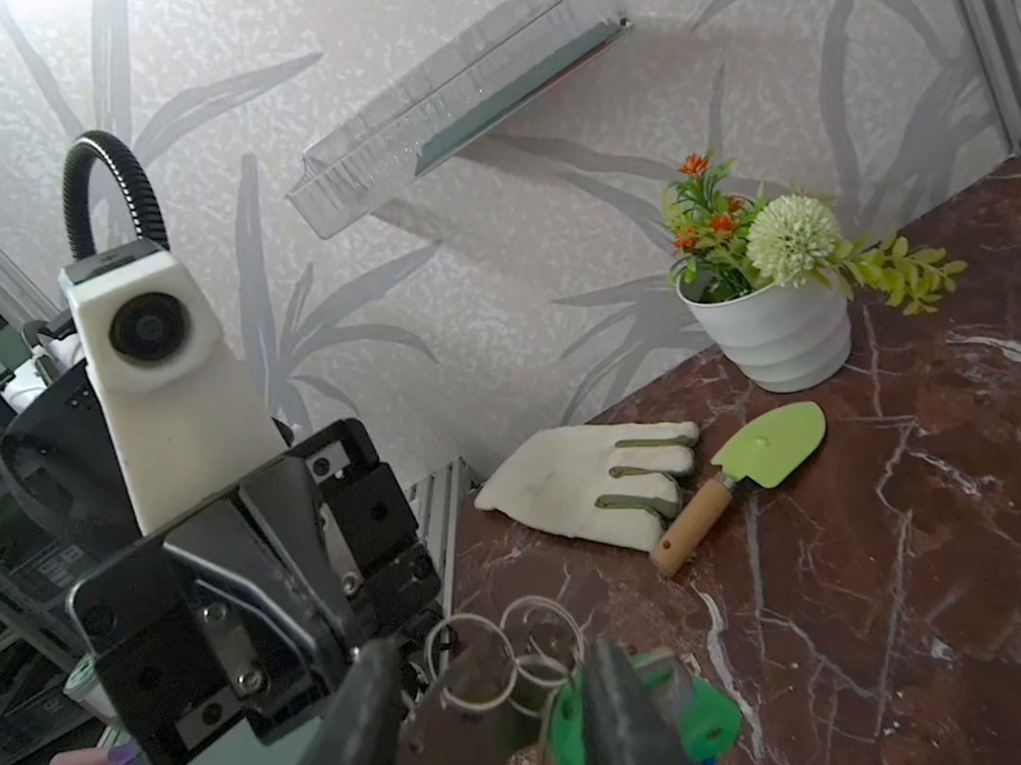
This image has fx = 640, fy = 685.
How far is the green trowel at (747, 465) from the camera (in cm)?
53.6
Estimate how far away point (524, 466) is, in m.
0.712
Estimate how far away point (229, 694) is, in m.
0.199
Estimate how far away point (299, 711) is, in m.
0.166
